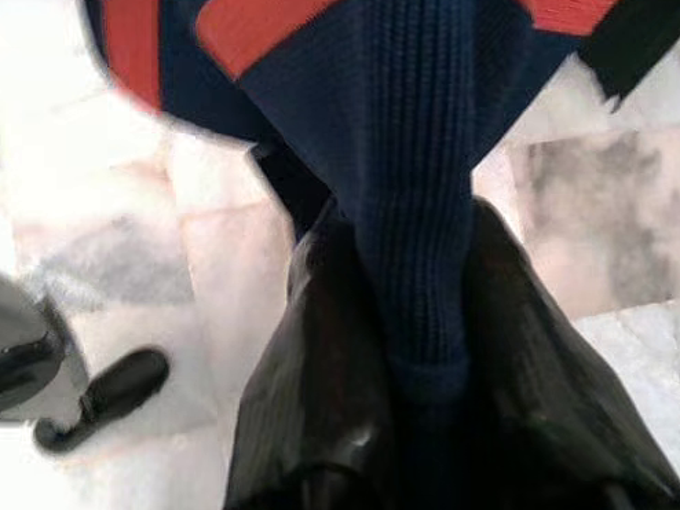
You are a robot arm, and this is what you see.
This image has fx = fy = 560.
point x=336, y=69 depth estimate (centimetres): 6.6
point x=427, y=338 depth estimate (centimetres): 6.2
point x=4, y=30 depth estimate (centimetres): 88.7
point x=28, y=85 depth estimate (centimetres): 85.7
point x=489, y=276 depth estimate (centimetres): 6.8
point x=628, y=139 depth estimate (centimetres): 91.6
